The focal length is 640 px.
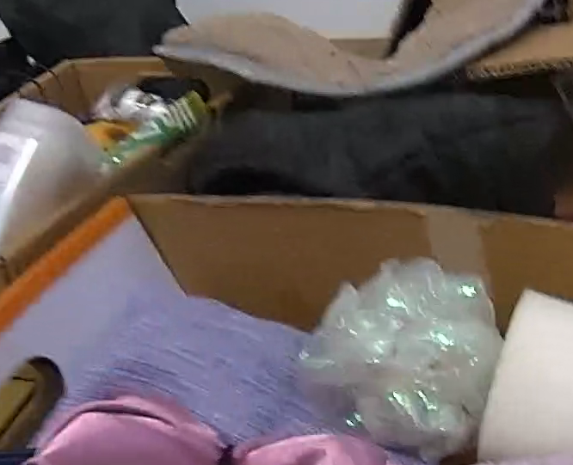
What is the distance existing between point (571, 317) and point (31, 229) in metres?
0.225

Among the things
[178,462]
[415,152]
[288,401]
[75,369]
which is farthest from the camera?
[415,152]

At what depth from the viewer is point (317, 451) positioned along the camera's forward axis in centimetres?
14.7

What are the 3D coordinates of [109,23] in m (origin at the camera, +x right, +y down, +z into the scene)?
(-0.184, -0.226, 0.631)

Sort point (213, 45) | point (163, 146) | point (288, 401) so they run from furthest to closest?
point (213, 45)
point (163, 146)
point (288, 401)

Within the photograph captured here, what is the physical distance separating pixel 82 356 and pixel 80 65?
39.2 cm

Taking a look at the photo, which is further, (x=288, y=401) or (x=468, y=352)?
(x=288, y=401)

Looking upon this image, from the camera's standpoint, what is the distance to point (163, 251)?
0.287m

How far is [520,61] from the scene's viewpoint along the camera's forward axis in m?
0.290

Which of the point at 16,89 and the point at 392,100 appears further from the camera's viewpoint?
the point at 16,89

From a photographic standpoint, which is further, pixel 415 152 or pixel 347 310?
pixel 415 152

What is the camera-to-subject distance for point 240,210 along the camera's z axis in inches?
10.26

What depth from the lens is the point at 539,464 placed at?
152mm

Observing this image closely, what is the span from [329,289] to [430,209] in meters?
0.056

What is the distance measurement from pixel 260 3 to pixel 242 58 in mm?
456

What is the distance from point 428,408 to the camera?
7.24 inches

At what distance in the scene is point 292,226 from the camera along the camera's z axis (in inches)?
9.96

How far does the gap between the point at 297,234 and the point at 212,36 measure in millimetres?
226

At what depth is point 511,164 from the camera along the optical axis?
0.245 m

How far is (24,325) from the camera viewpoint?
0.224 meters

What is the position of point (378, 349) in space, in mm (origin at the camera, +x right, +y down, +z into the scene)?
(28, 36, 193)

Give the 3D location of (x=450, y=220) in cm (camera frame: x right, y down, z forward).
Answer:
(5.8, -0.5, 22.4)

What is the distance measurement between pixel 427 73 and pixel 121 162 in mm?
161
